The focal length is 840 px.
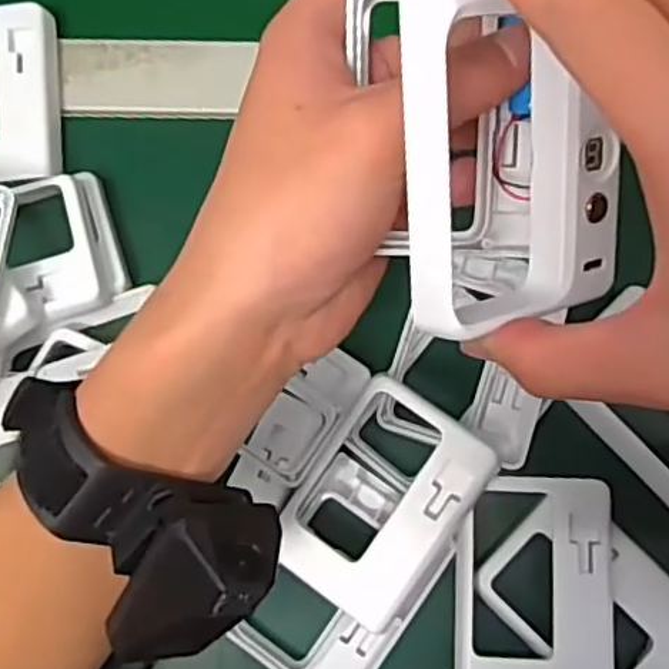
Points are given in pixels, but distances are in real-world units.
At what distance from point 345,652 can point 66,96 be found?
11.85 inches

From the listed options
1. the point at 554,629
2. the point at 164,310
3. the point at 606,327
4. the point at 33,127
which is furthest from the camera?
the point at 33,127

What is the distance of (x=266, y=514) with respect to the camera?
9.71 inches

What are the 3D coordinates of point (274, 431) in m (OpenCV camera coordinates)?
(-0.027, 0.044, 0.381)

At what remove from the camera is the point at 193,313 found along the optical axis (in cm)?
22.2

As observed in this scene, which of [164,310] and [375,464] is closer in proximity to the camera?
[164,310]

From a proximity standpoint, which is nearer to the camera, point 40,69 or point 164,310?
point 164,310

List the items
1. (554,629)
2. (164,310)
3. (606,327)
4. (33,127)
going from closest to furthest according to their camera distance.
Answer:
1. (606,327)
2. (164,310)
3. (554,629)
4. (33,127)

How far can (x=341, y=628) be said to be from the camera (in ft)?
1.237

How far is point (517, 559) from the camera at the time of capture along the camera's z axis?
370mm

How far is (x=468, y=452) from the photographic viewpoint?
1.149ft

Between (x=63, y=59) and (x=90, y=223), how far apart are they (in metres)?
0.099

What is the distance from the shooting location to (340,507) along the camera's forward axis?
387 millimetres

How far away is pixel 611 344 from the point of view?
0.632 ft

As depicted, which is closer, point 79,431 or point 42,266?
point 79,431

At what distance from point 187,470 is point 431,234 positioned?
11.1cm

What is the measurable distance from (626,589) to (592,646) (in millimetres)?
32

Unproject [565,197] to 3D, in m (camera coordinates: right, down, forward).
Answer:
(0.060, -0.036, 0.218)

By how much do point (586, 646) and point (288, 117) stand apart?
0.256m

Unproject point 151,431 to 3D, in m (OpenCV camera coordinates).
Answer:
(-0.052, 0.028, 0.240)

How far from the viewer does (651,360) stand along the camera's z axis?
0.187 m

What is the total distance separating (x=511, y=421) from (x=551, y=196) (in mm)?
171

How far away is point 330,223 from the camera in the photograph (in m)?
0.215
